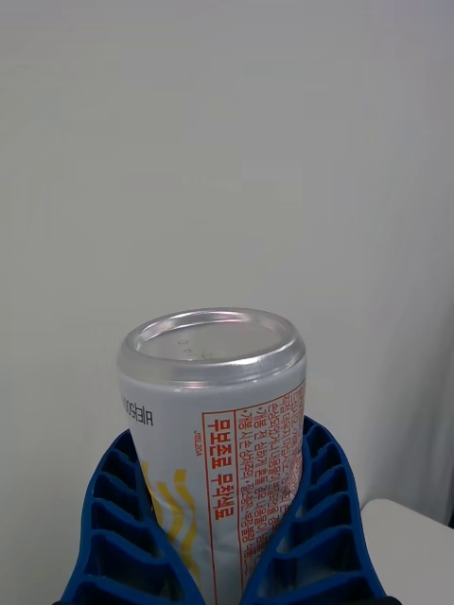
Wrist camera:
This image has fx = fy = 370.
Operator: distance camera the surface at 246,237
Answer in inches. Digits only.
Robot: 11.8
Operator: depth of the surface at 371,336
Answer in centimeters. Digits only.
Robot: 48.9
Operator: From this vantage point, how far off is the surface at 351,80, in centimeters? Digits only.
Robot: 36.8
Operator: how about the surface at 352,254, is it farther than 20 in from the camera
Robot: no
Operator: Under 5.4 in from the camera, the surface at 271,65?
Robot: no
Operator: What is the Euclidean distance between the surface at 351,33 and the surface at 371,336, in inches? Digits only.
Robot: 13.3
